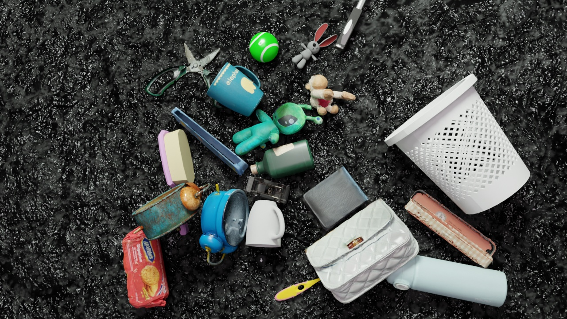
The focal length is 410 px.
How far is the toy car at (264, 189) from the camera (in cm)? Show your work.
Endpoints: (246, 184), (288, 196)
Actual size ≈ 9.2 cm
Size in the image = √((288 − 246)² + (196 − 184)²) = 44 px
Depth = focal length × actual size ÷ size in the image = 410 × 9.2 ÷ 44 = 85.7 cm
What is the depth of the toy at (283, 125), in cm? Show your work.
Endpoints: (234, 151), (322, 118)
Actual size ≈ 20.0 cm
Size in the image = √((322 − 234)² + (151 − 118)²) = 94 px
Depth = focal length × actual size ÷ size in the image = 410 × 20.0 ÷ 94 = 87.2 cm
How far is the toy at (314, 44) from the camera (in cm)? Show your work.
Endpoints: (298, 68), (335, 34)
Actual size ≈ 11.3 cm
Size in the image = √((335 − 298)² + (68 − 34)²) = 50 px
Depth = focal length × actual size ÷ size in the image = 410 × 11.3 ÷ 50 = 92.7 cm
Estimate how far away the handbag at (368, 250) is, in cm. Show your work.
Endpoints: (320, 280), (403, 222)
Actual size ≈ 19.5 cm
Size in the image = √((403 − 320)² + (280 − 222)²) = 101 px
Depth = focal length × actual size ÷ size in the image = 410 × 19.5 ÷ 101 = 79.2 cm
